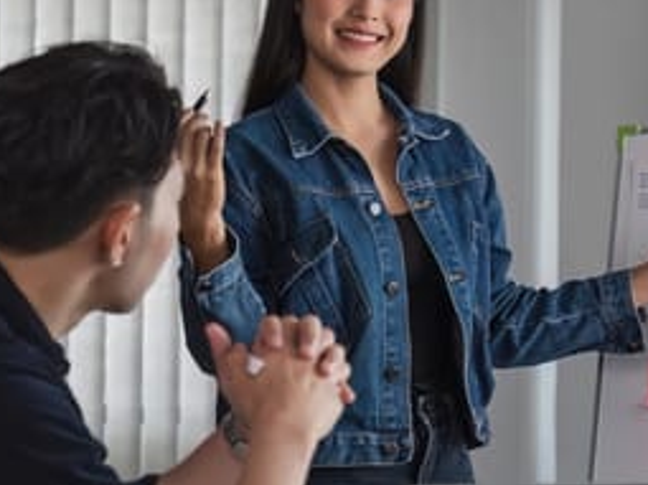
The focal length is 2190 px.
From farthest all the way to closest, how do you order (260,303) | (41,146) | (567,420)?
(567,420) → (260,303) → (41,146)

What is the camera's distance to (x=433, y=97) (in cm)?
588

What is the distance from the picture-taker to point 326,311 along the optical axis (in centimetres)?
288

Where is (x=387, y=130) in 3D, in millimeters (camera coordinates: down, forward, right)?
(-154, 3014, 87)

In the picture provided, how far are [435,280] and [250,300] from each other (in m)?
0.27

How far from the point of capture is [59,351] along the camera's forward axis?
1.83 metres

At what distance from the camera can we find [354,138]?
117 inches

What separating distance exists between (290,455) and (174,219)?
0.23m

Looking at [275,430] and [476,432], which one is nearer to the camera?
[275,430]

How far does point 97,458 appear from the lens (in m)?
1.75

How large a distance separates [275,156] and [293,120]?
57 millimetres

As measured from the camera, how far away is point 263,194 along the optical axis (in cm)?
292

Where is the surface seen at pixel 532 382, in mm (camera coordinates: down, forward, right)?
(361, 5644, 538)

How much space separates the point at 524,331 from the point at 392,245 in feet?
0.93

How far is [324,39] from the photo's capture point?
2958 millimetres

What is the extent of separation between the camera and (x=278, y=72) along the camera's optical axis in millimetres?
3012

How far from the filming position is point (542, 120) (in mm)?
5584

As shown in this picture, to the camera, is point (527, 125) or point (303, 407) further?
point (527, 125)

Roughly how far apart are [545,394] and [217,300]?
2.97m

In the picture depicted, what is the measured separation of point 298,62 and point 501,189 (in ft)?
9.27

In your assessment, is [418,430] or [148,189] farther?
[418,430]

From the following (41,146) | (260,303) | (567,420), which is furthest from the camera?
(567,420)

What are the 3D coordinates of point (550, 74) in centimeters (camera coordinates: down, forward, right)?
(-43, 555, 58)
